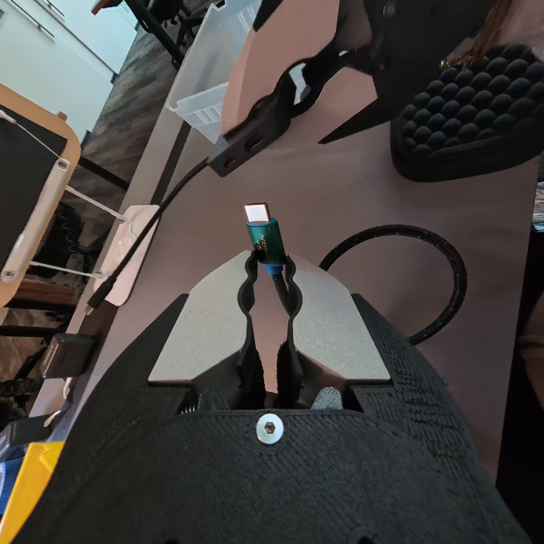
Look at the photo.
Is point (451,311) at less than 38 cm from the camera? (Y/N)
Y

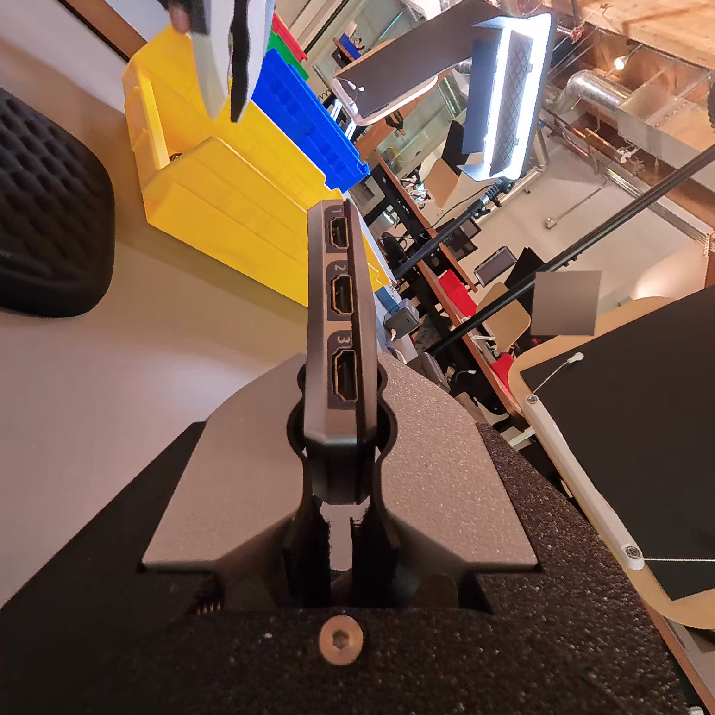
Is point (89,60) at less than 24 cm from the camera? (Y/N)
N

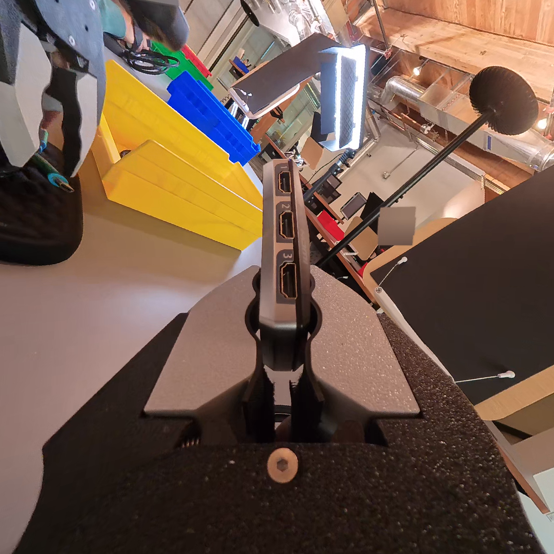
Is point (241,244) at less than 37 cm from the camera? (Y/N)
N

